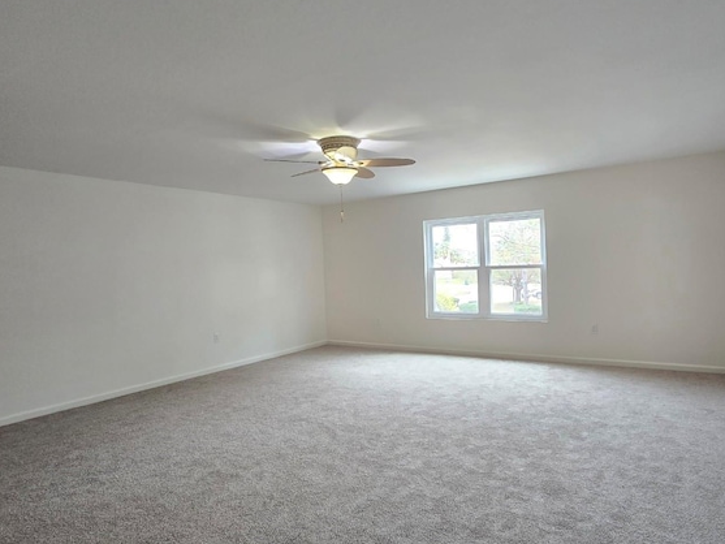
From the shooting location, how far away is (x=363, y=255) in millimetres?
7236

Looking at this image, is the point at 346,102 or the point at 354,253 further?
the point at 354,253

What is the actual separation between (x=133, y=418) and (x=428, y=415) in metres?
2.57

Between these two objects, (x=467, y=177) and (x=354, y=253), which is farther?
(x=354, y=253)

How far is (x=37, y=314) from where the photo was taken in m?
4.47

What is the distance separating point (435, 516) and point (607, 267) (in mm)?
4020

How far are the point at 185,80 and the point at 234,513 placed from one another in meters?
2.29

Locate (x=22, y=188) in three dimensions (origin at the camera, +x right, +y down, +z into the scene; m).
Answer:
(-3.07, -0.76, 4.42)

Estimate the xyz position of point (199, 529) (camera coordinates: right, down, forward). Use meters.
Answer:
(-0.79, 1.25, 2.31)

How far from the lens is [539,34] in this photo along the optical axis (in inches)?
83.0

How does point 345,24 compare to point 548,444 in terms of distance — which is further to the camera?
point 548,444

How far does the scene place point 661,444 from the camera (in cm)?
299

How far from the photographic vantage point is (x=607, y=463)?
9.03 feet

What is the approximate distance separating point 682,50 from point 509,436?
2.54 m

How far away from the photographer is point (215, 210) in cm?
606

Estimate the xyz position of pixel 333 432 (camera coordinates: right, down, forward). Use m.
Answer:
(-0.21, 1.21, 3.55)

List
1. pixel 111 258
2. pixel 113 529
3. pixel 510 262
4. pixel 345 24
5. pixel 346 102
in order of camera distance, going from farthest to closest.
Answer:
pixel 510 262, pixel 111 258, pixel 346 102, pixel 113 529, pixel 345 24

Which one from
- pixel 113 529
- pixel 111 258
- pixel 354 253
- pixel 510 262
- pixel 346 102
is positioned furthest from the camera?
pixel 354 253

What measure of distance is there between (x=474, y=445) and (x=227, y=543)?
1.69 meters

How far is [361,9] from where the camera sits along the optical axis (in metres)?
1.89

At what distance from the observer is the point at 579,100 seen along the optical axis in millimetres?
2989

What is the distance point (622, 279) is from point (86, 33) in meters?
5.23

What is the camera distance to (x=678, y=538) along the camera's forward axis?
1985mm
